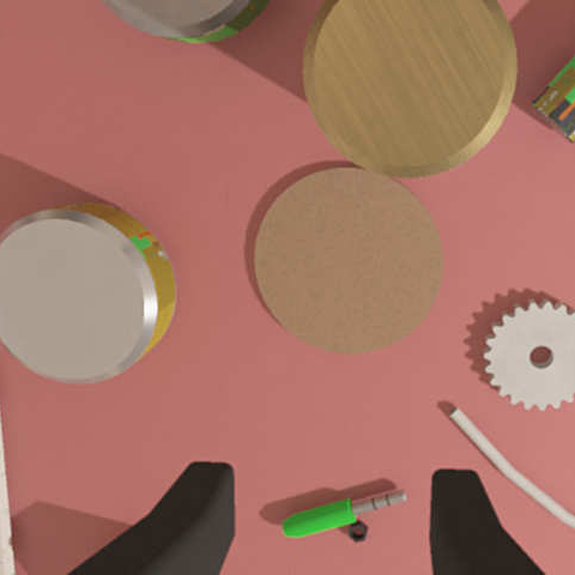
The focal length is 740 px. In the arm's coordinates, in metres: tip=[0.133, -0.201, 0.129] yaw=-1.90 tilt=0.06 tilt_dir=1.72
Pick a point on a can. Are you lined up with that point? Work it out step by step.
Can: at (410, 80)
Spot straight below the gripper: (391, 275)
Gap right in the picture ≈ 0.009 m
Gap up in the picture ≈ 0.087 m
Picture right, in the arm's axes = (cos(yaw), sin(yaw)) = (cos(-1.90), sin(-1.90)) = (-0.323, -0.946)
Picture up, in the arm's axes = (-sin(yaw), cos(yaw)) = (0.946, -0.323)
Move = gap right × picture right + gap up × picture up = 0.009 × (-0.323, -0.946) + 0.087 × (0.946, -0.323) = (0.079, -0.037) m
Target = tip + move = (0.133, -0.201) + (0.079, -0.037) = (0.212, -0.238) m
Length of the move = √(0.079² + (-0.037)²) = 0.087 m
Lined up (within 0.02 m)? 0.087 ≥ 0.02, so no
